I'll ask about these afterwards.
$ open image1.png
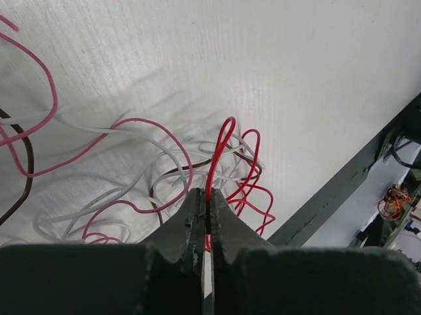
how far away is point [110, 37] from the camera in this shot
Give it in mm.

113

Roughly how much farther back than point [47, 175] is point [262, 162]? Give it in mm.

119

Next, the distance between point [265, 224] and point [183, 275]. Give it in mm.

281

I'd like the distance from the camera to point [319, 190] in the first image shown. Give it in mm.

383

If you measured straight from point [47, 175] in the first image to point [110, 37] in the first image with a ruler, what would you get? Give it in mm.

65

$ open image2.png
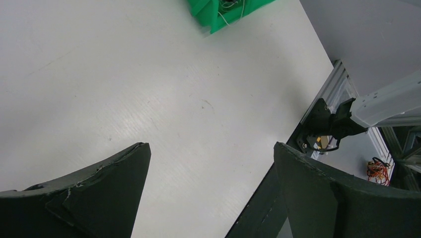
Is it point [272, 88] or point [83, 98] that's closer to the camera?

point [83, 98]

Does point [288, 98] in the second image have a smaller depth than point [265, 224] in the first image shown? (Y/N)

N

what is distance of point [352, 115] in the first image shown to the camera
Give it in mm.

330

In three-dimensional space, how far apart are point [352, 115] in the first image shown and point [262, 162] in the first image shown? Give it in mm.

159

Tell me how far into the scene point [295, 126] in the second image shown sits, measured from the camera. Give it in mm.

600

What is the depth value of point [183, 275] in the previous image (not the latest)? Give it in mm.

44

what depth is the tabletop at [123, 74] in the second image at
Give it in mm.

364

